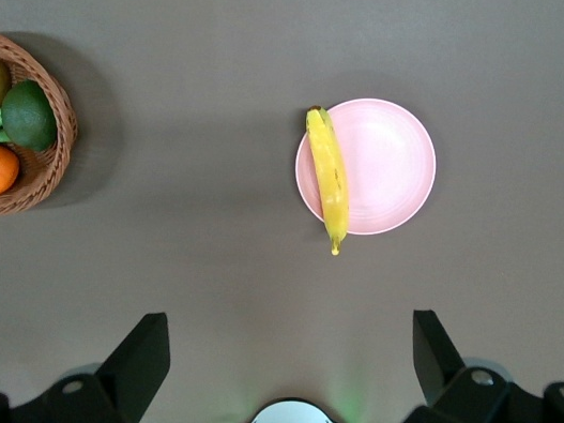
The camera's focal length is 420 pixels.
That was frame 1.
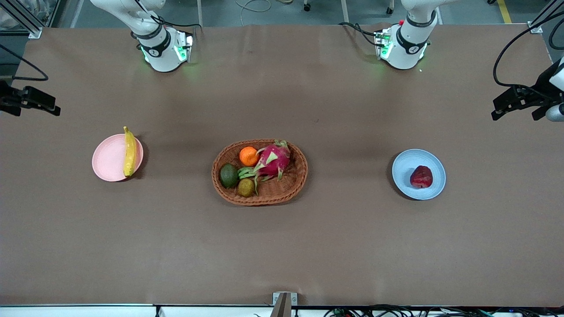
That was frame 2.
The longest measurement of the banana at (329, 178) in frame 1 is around 18.3 centimeters.
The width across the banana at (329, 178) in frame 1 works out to 4.0 centimeters.
